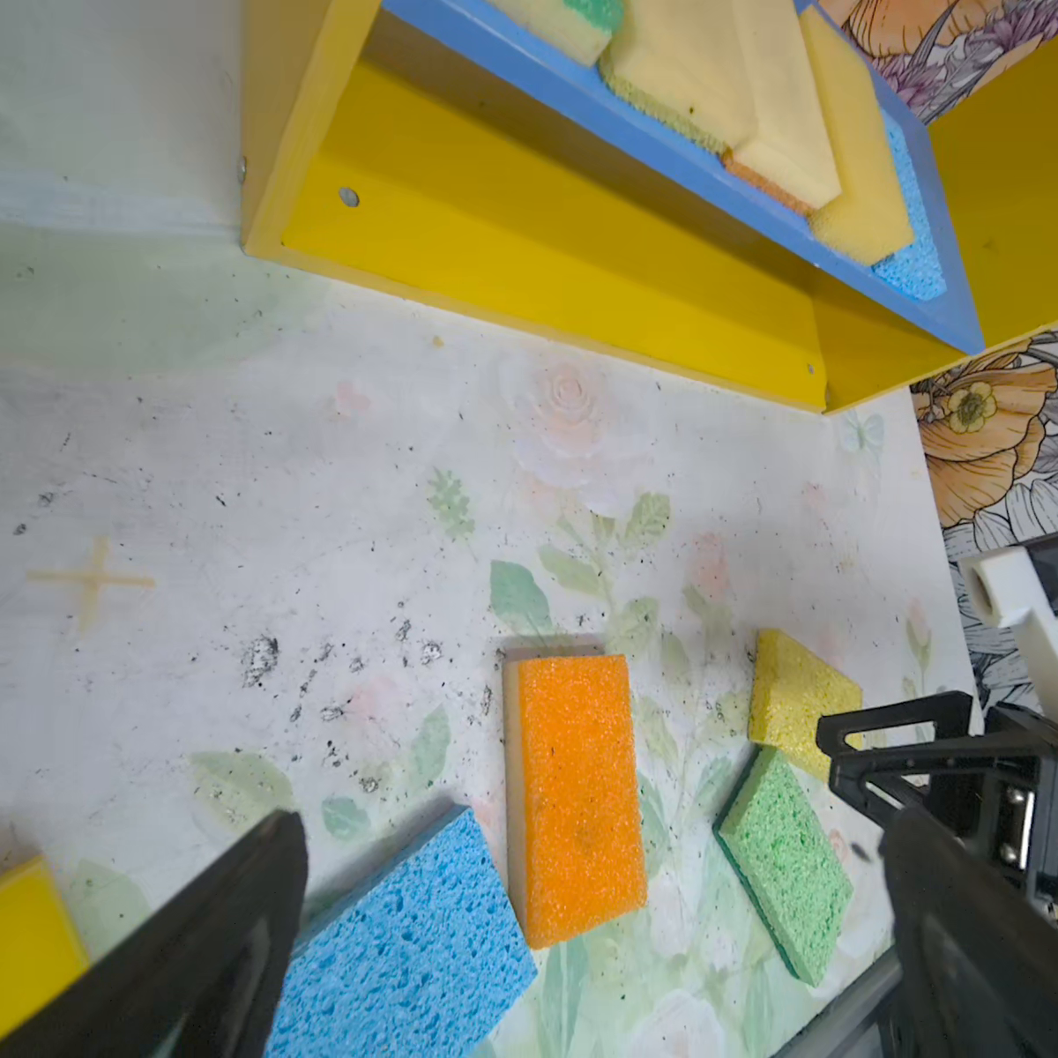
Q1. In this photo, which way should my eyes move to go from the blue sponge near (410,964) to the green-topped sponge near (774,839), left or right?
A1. right

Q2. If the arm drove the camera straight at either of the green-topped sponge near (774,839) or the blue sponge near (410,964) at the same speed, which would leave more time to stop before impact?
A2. the green-topped sponge

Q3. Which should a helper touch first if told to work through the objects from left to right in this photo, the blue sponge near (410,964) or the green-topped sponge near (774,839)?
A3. the blue sponge

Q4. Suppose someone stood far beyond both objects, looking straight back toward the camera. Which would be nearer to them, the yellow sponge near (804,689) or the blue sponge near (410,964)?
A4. the yellow sponge

